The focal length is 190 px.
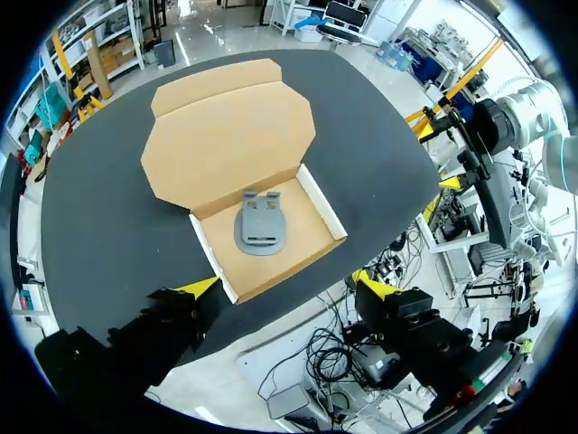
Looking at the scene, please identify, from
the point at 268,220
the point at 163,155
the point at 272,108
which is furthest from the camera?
the point at 268,220

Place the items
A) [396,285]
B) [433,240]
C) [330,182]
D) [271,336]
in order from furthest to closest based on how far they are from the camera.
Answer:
[433,240] → [396,285] → [271,336] → [330,182]

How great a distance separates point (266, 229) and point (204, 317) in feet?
0.682

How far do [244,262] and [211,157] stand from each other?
0.160 m

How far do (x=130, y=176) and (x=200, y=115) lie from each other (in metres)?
0.219

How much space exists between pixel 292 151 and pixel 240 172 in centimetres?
8.8

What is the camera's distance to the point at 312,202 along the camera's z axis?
33.2 centimetres

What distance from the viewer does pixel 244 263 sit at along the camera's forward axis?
279 millimetres

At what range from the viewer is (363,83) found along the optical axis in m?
0.517

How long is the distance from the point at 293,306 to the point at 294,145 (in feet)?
0.832

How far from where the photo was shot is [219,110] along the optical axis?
21.1 centimetres

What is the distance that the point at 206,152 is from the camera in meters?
0.226

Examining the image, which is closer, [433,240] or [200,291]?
[200,291]

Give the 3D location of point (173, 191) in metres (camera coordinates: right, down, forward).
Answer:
(-0.159, -0.029, 0.225)

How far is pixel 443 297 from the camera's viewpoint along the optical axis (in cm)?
120.7

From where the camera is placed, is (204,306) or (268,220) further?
(268,220)

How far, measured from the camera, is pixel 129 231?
24.7 cm

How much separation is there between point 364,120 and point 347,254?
35.4cm

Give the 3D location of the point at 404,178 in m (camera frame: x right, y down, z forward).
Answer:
(0.283, -0.084, 0.411)

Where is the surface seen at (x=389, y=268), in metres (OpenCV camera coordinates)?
(0.657, 0.375, 1.105)

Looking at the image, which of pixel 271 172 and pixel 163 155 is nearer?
pixel 163 155

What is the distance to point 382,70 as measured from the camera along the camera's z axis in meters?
2.202

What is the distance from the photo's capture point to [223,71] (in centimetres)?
19.0
